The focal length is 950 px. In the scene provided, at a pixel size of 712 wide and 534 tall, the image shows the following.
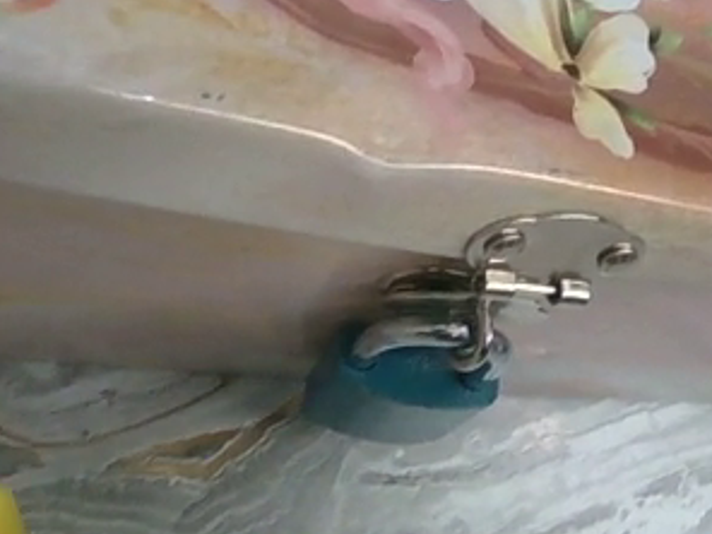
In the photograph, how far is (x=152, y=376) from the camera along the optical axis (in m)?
0.160

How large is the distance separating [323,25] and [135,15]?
0.018 m

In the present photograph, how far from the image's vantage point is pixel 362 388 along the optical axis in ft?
0.453

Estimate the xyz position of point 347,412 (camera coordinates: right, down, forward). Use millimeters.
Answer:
(-1, 22, 150)

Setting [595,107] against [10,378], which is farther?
[10,378]

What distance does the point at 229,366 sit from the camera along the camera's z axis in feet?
0.526

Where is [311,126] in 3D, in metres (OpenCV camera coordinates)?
(-0.004, -0.013, 0.087)

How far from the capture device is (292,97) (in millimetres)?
87

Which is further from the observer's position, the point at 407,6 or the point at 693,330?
the point at 693,330

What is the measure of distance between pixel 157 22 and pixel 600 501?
0.466ft

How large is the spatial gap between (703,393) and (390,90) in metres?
0.136

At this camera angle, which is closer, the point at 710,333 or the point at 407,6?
the point at 407,6

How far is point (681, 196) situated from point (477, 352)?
35 millimetres

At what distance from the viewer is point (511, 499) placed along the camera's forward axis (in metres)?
0.181

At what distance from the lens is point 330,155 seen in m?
0.088

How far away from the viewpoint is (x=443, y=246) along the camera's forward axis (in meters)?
0.106

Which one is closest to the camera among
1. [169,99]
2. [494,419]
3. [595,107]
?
[169,99]

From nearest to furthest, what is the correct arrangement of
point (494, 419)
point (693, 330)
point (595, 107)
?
point (595, 107) < point (693, 330) < point (494, 419)

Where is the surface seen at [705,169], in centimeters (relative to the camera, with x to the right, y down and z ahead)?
(4.2, -1.2, 10.8)

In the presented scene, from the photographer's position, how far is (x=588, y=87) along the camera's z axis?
10.5 centimetres

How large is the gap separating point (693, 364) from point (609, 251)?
0.076m

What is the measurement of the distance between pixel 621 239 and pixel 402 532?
8.3 cm

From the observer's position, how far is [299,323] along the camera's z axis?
0.460 ft
